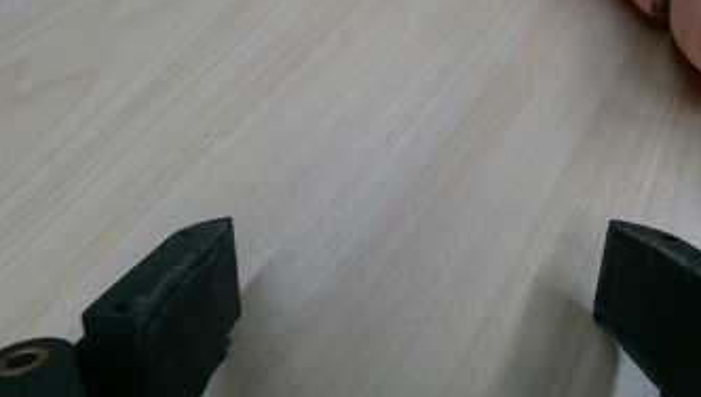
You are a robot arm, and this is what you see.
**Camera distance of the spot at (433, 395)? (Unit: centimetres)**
It's roughly 9.3 cm from the lens.

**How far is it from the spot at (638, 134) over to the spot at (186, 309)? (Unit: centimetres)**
approx 12.3 cm

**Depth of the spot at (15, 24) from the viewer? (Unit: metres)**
Estimated at 0.154 m.

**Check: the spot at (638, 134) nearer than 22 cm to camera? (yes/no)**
yes

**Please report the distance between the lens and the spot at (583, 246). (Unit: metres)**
About 0.108 m from the camera.

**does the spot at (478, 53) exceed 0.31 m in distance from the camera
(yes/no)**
no

